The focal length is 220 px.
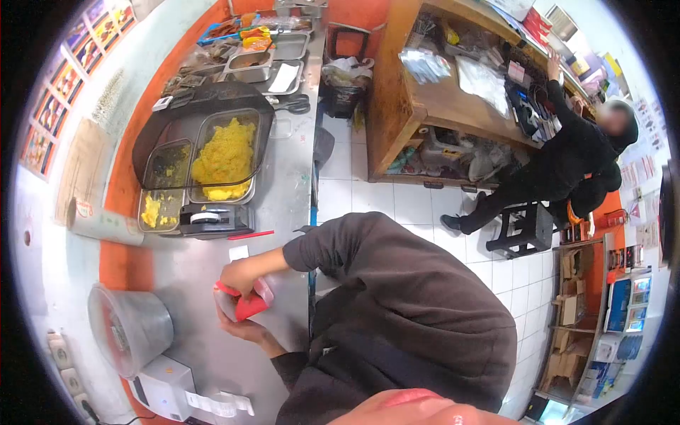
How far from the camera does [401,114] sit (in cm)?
84.7

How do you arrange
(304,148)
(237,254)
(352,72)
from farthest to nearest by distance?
(352,72) > (304,148) > (237,254)

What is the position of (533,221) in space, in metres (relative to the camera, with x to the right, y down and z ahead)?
(1.761, 0.076, 1.482)

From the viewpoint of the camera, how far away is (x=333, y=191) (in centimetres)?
148.6

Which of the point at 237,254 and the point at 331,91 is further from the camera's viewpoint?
the point at 331,91

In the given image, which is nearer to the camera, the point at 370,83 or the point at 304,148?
the point at 304,148

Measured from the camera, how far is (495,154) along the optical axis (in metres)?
1.223

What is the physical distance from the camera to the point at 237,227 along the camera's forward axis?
46.9cm

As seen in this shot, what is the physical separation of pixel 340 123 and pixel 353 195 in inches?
22.28

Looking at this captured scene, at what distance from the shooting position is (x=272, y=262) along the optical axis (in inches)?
13.55

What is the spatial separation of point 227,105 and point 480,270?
1954 mm

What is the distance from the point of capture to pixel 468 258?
150.3 centimetres

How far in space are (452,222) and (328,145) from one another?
1013 mm

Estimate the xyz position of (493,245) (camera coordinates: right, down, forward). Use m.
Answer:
(1.218, 0.265, 1.493)

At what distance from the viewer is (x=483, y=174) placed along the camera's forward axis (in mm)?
1398

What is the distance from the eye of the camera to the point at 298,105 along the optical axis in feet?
2.058

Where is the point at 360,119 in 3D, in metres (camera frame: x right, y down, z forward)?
(0.102, -0.712, 1.531)

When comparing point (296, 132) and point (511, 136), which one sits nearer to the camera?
point (296, 132)

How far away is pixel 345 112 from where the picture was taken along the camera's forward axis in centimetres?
150.0

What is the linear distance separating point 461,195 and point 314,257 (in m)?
1.580

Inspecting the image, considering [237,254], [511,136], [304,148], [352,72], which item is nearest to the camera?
[237,254]

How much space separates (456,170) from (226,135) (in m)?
1.444

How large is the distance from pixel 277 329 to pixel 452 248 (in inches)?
54.22
